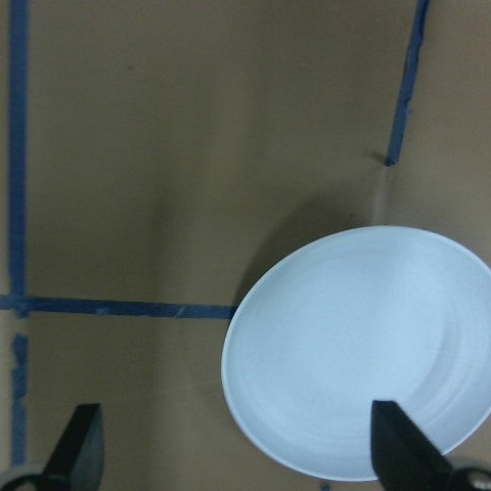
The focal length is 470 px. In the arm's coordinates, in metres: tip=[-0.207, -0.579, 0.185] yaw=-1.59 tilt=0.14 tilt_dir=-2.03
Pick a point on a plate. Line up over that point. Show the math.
Plate: at (373, 312)
Going straight down, the gripper lands at: (183, 284)
Error right in the picture: about 0.142 m
Error up in the picture: about -0.027 m
Picture right, in the arm's axes = (cos(yaw), sin(yaw)) = (cos(-1.59), sin(-1.59)) = (-0.019, -1.000)
Picture up, in the arm's axes = (-sin(yaw), cos(yaw)) = (1.000, -0.019)
Move = error right * picture right + error up * picture up = 0.142 * (-0.019, -1.000) + (-0.027) * (1.000, -0.019) = (-0.030, -0.141) m
New position = tip + move = (-0.207, -0.579) + (-0.030, -0.141) = (-0.237, -0.720) m
Length of the move = sqrt((-0.030)^2 + (-0.141)^2) = 0.144 m
Lined up already (within 0.02 m)? 0.144 >= 0.02, so no
